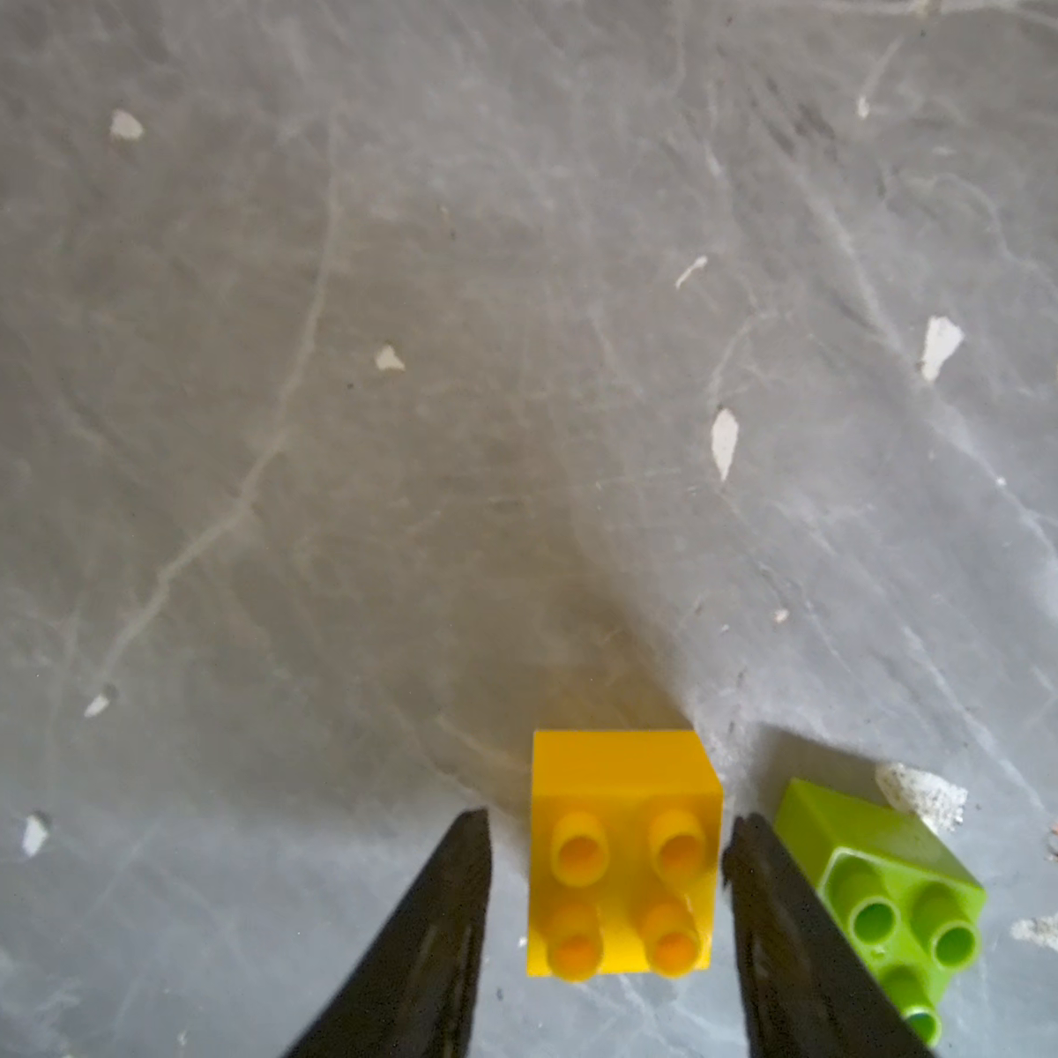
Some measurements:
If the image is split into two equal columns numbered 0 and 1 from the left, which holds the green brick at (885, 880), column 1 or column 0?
column 1

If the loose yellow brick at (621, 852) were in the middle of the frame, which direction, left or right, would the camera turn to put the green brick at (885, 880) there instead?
right

